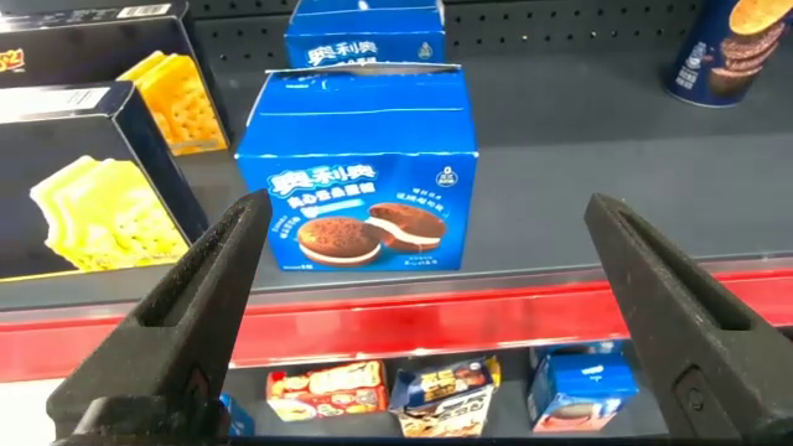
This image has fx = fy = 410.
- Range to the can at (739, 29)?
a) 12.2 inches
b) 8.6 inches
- a) 12.2 inches
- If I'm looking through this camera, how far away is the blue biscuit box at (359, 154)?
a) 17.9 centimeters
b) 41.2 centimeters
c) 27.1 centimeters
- a) 17.9 centimeters
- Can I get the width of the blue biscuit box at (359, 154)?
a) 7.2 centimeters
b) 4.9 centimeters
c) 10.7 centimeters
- c) 10.7 centimeters
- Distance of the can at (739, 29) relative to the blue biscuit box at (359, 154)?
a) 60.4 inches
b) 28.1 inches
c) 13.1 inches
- c) 13.1 inches
